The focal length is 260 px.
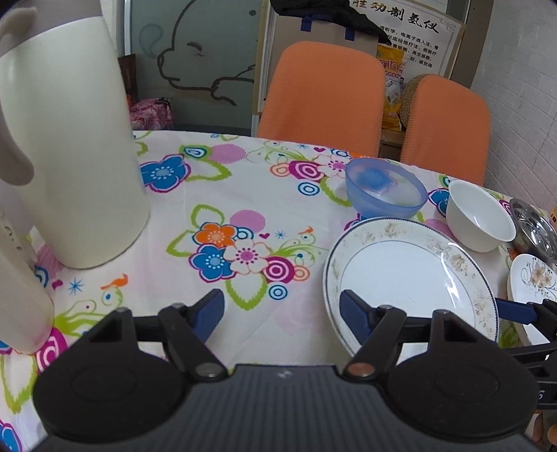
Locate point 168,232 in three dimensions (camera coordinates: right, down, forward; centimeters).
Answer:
(-11.7, 0.2, 23.7)

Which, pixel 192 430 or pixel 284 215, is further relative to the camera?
pixel 284 215

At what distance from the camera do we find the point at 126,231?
0.208 metres

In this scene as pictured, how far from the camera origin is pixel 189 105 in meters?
1.239

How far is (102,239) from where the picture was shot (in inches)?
7.28

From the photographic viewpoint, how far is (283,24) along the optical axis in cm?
76.6

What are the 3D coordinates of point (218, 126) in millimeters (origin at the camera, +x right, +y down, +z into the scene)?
(-382, -584, 1330)

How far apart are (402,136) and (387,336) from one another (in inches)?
46.08

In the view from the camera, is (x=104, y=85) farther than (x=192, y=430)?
Yes

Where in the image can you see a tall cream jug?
(69,156)

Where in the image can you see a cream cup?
(17, 295)

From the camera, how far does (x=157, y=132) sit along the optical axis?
0.380 m

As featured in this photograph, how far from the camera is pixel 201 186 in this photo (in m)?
0.290

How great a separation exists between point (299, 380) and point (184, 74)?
1.475 metres

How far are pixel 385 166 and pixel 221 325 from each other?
260 millimetres

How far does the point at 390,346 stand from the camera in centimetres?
7.1

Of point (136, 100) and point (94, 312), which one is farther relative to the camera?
point (136, 100)

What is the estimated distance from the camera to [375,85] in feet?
2.138

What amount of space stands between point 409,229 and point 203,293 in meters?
0.204
